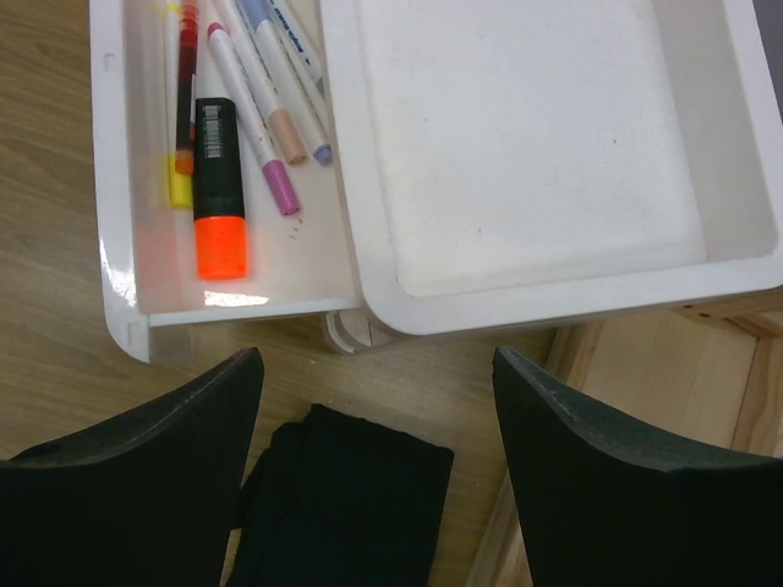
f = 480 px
**What is the longest dimension of the orange highlighter located at <218, 198> in inches?**
The true length of the orange highlighter located at <218, 198>, not its pixel size, is 4.2 in.

**The orange highlighter located at <218, 198> is how far from the black cloth located at <340, 506> in inches?**
The segment joining the black cloth located at <340, 506> and the orange highlighter located at <218, 198> has a length of 9.6 in.

